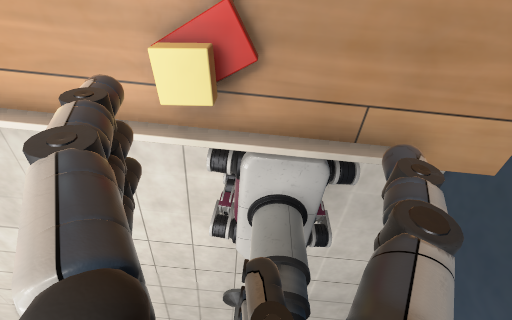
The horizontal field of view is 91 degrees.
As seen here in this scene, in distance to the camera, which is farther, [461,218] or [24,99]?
[461,218]

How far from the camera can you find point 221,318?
2.573 meters

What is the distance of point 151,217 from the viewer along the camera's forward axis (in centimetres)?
171.4

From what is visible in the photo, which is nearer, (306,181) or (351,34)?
(351,34)

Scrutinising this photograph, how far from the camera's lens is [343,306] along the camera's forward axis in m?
2.306

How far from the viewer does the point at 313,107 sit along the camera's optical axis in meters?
0.295

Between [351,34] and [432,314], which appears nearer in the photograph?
[432,314]

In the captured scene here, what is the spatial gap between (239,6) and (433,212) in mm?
236

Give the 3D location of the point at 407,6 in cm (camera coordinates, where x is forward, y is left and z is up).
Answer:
(23.3, -14.0, 14.2)

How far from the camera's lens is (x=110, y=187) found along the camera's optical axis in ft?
0.204

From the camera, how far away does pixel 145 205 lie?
1647mm

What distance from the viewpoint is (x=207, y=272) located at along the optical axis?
2.082 metres

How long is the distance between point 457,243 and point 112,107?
5.30 inches

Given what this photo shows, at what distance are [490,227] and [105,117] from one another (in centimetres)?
149.1

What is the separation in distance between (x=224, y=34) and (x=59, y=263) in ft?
0.783

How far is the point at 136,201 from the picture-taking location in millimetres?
1629

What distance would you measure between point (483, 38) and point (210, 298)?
2.599 m

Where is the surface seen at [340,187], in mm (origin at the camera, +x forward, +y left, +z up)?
(1478, -495, -161)

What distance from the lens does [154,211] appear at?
1677 mm

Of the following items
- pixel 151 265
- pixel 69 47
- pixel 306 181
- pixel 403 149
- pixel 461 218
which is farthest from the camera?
pixel 151 265

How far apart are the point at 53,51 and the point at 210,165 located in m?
0.546

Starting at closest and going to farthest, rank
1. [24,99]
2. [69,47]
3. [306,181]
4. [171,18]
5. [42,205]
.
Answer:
[42,205] < [171,18] < [69,47] < [24,99] < [306,181]

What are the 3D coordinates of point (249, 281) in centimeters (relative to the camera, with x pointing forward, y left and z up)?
(10.2, 0.3, -4.9)
